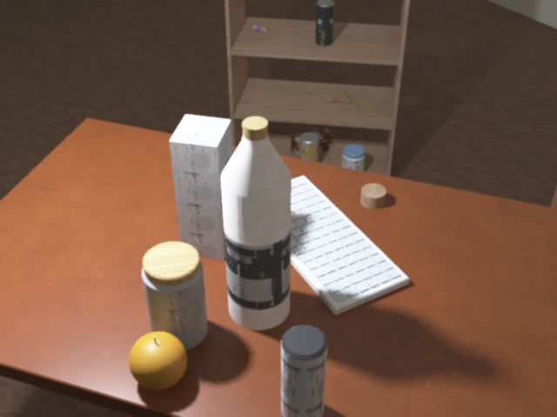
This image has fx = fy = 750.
<question>In terms of distance from the camera, by what margin does pixel <204, 210> exceed the bottle seen at <257, 229>?
a. 0.373m
b. 0.172m
c. 1.751m
d. 0.808m</question>
<answer>b. 0.172m</answer>
<question>In terms of distance from the camera, by what margin does pixel <182, 226> exceed the can seen at <303, 372>?
a. 0.188m
b. 0.285m</question>
<answer>b. 0.285m</answer>
<question>In terms of distance from the camera, by what margin does pixel <306, 137> exceed the jar seen at <176, 292>?
a. 1.555m
b. 0.740m</question>
<answer>a. 1.555m</answer>
